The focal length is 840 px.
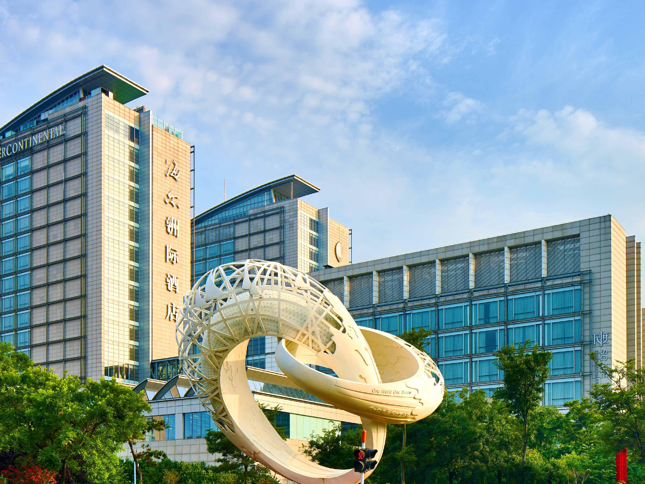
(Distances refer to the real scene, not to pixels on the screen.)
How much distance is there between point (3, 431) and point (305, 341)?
12831mm

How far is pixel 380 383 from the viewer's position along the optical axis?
1366 inches

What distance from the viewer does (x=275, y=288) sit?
117 ft

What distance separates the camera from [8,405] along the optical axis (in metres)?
34.6

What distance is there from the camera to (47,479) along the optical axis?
32.3 m

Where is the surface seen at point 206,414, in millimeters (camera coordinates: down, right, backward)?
(14020, -9450, -68016)

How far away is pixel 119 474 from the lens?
4799cm

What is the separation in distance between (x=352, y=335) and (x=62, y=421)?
12.3 metres

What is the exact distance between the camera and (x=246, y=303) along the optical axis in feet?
118

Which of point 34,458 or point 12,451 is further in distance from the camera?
point 12,451

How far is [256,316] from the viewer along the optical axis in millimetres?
35880

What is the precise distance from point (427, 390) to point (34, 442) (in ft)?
54.1

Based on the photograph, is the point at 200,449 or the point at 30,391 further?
the point at 200,449

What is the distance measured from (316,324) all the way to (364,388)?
11.1 feet

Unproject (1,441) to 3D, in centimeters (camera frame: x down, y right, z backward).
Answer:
(802, -1287, -3299)

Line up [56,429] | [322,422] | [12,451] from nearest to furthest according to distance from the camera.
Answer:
[56,429] < [12,451] < [322,422]

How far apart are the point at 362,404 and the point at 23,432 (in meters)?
13.7

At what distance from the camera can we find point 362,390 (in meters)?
33.9

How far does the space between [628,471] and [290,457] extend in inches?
1209

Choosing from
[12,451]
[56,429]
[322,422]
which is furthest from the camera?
[322,422]

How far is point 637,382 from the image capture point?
50182 mm

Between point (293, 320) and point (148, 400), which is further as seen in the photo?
point (148, 400)

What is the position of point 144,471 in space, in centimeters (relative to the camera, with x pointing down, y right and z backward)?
(1417, -1097, -5128)
